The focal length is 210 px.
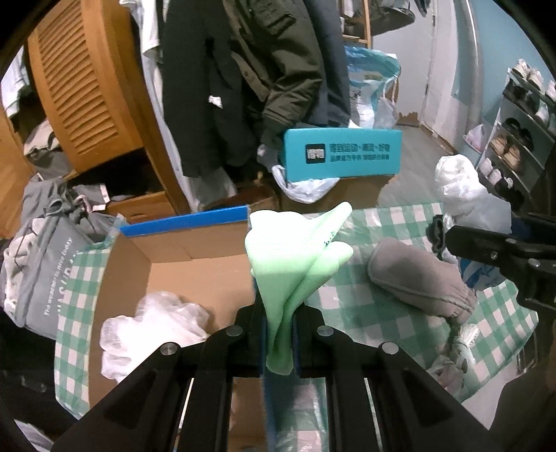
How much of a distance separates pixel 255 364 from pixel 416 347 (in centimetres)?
30.6

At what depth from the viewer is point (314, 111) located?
0.475 meters

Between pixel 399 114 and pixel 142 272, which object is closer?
pixel 142 272

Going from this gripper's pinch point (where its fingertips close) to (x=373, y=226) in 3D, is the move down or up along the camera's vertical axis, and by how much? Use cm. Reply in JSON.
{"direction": "up", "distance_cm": 4.9}

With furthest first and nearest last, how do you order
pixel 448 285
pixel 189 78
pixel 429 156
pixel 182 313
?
pixel 429 156, pixel 189 78, pixel 448 285, pixel 182 313

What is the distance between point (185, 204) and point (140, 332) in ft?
2.506

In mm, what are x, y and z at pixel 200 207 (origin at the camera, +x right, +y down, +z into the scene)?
(-285, -102, 756)

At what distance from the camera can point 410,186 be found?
969 mm

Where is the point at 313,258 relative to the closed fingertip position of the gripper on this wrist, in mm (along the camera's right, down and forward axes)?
(19, -22, -24)

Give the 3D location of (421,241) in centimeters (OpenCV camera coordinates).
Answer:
(28.5, 1.4, 34.9)

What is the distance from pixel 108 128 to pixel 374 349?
0.799 metres

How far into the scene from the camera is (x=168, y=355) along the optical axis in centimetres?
6.1

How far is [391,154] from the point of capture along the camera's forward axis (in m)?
0.512

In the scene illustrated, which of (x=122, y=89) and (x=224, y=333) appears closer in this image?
(x=224, y=333)

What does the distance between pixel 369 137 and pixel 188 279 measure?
0.535 meters

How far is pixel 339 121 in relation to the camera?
0.484 meters

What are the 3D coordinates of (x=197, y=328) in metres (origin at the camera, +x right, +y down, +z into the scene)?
(-0.087, 0.102, 0.205)

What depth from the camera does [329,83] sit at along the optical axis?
0.427m

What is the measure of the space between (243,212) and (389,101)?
509mm

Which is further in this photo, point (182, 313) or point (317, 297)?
point (317, 297)

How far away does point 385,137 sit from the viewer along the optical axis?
1.586ft

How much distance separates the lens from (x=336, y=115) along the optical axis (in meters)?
0.480

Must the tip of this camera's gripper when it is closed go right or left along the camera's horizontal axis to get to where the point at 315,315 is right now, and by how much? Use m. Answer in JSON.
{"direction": "right", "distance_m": 0.018}

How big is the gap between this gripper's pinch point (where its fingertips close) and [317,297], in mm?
178

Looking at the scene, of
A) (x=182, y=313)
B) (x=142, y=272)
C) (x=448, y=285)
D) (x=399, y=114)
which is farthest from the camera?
(x=399, y=114)

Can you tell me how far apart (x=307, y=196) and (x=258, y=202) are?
0.228 m

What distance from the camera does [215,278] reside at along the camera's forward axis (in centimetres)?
33.7
